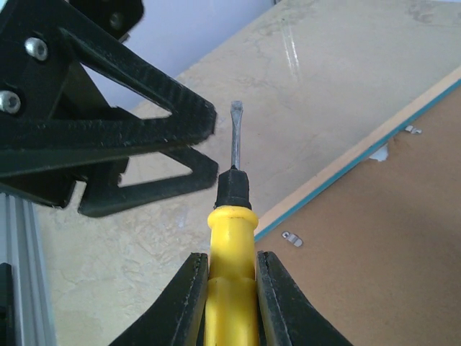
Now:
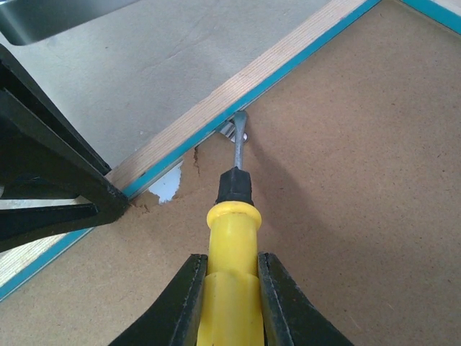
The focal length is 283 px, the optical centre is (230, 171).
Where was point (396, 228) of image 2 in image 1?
[433, 254]
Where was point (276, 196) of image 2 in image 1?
[364, 239]
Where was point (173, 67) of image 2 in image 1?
[291, 174]
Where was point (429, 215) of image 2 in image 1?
[450, 247]
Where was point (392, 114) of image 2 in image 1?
[422, 197]
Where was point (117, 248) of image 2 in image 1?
hidden
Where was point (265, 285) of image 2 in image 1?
on the gripper
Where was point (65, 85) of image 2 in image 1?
hidden
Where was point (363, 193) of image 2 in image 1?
[412, 237]
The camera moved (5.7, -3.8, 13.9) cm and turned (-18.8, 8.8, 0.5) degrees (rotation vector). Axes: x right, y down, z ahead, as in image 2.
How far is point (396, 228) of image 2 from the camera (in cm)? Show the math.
Match in image 1: (433, 254)
Lens distortion: small
Without the rotation = (433, 254) rotated by (18.8, -8.8, -0.5) degrees = (368, 154)
Disparity in y = 154 - 228 = -74 px
Pixels from centre = 154 - 171 = -17 px
Depth = (focal length · move down - pixels from centre · move ahead) / disparity = (283 · (-3.8) - (-17) · 13.9) / (-74) = (-1075.4 - (-236.3)) / (-74) = -839.1 / (-74) = 11.3 cm
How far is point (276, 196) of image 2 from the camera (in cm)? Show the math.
Match in image 1: (364, 239)
Lens distortion: small
Without the rotation = (364, 239) rotated by (18.8, -8.8, -0.5) degrees = (312, 143)
Disparity in y = 143 - 196 = -53 px
Pixels from centre = 143 - 171 = -28 px
Depth = (focal length · move down - pixels from centre · move ahead) / disparity = (283 · (-3.8) - (-28) · 13.9) / (-53) = (-1075.4 - (-389.2)) / (-53) = -686.2 / (-53) = 12.9 cm
